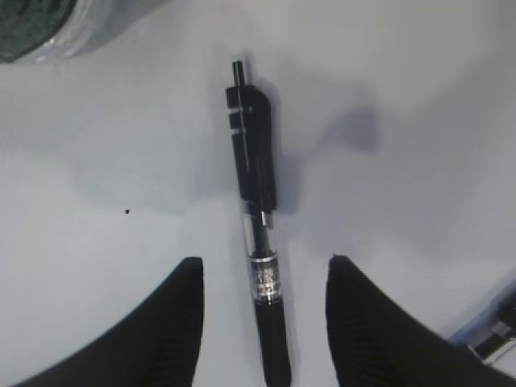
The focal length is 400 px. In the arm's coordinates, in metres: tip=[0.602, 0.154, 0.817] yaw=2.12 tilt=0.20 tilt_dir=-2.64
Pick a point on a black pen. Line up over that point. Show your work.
Black pen: at (250, 105)
Going straight down, the gripper lands at: (264, 245)
Offset right in the picture ≈ -0.006 m
Offset up in the picture ≈ 0.054 m
Picture right, in the arm's axes = (cos(yaw), sin(yaw)) = (cos(2.12), sin(2.12)) = (-0.522, 0.853)
Picture up, in the arm's axes = (-sin(yaw), cos(yaw)) = (-0.853, -0.522)
Move = offset right · picture right + offset up · picture up = -0.006 · (-0.522, 0.853) + 0.054 · (-0.853, -0.522) = (-0.043, -0.033) m
Target = tip + move = (0.602, 0.154) + (-0.043, -0.033) = (0.559, 0.121) m
Distance to move = √((-0.043)² + (-0.033)²) = 0.054 m
Lined up before moving (within 0.02 m)? 0.054 ≥ 0.02, so no
